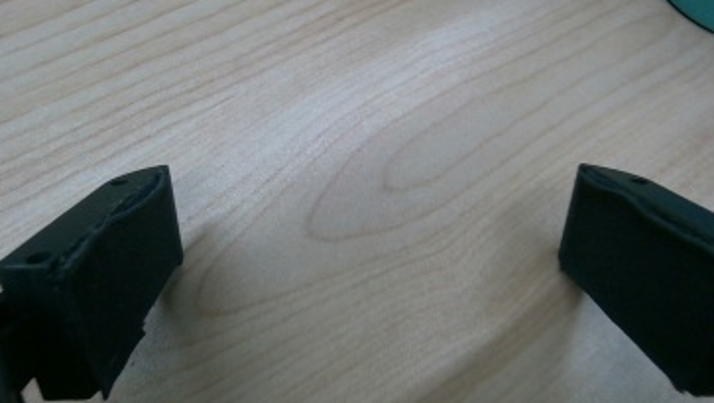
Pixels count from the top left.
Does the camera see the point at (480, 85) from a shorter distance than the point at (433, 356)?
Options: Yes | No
No
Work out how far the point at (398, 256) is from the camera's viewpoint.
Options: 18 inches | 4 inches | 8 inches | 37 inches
4 inches
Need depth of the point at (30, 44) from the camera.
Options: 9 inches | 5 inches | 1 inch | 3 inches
5 inches
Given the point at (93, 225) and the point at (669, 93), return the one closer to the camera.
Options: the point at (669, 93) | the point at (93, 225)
the point at (93, 225)
